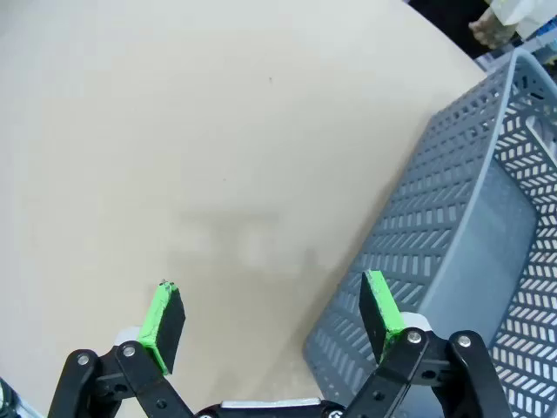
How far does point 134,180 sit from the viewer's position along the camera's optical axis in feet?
0.764

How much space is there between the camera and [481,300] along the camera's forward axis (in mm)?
281

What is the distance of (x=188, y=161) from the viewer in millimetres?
241

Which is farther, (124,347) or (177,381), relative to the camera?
(177,381)

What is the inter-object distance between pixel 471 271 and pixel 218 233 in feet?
0.814

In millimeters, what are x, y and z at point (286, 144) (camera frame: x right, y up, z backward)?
(6, 59, -256)

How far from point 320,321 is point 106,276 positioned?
0.574 feet

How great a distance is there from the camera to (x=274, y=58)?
0.260 meters

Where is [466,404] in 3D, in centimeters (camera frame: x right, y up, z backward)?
(5.4, -5.5, -6.9)

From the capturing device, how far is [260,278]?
24.5cm

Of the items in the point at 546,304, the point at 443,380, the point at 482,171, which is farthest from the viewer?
the point at 546,304

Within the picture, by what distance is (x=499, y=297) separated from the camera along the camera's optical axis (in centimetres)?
28.6

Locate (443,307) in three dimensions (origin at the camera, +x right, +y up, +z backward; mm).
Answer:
(159, -88, -271)

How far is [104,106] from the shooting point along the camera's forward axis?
23.1cm

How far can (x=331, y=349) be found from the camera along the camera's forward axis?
0.192m

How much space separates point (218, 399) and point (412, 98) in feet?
1.083

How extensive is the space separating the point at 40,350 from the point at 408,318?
11.45 inches

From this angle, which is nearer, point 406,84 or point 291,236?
point 291,236

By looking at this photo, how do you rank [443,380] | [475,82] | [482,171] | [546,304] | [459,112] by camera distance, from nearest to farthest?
[443,380] < [482,171] < [459,112] < [546,304] < [475,82]

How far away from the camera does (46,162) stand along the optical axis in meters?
0.219

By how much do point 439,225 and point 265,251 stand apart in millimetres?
132

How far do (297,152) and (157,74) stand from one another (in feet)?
0.456
